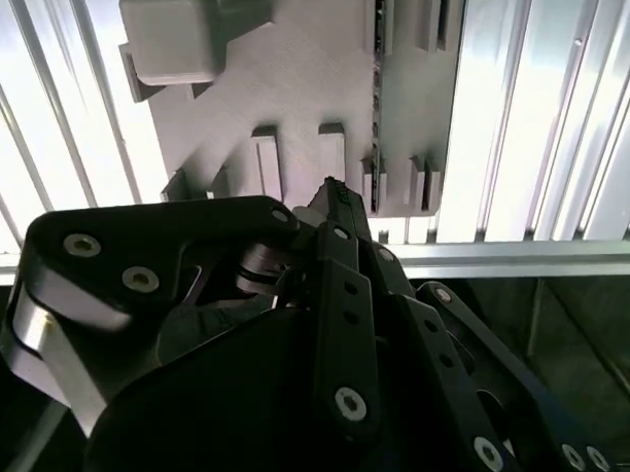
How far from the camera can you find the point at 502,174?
1.001 feet

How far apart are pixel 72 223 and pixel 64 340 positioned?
0.022m

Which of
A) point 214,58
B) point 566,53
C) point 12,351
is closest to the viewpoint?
point 12,351

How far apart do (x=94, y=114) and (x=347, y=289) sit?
273 millimetres

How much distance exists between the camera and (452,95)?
27.2 cm

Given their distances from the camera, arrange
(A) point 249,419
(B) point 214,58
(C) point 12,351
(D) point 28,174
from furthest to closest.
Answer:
(D) point 28,174 → (B) point 214,58 → (C) point 12,351 → (A) point 249,419

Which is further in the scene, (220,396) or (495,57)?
(495,57)

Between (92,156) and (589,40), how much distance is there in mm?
353

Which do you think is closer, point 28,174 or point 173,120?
point 173,120

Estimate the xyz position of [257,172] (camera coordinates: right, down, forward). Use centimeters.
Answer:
(-4.1, -4.6, 29.2)

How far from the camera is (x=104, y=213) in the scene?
0.085 m

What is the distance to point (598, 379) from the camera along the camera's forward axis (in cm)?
148.4

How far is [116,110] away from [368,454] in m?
0.297

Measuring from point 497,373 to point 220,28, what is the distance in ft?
0.449

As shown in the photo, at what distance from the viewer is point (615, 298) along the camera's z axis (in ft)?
4.187

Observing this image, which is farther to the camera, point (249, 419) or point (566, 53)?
point (566, 53)

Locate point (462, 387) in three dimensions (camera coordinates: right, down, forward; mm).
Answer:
(29, 30, 81)

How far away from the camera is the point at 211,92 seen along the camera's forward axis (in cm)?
27.3

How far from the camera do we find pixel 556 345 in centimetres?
140.4

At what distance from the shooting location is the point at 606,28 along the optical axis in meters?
0.252

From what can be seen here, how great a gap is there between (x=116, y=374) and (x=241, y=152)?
241 mm

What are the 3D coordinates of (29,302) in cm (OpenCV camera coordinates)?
(-5.4, 1.3, 7.6)

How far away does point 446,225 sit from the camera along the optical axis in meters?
0.330
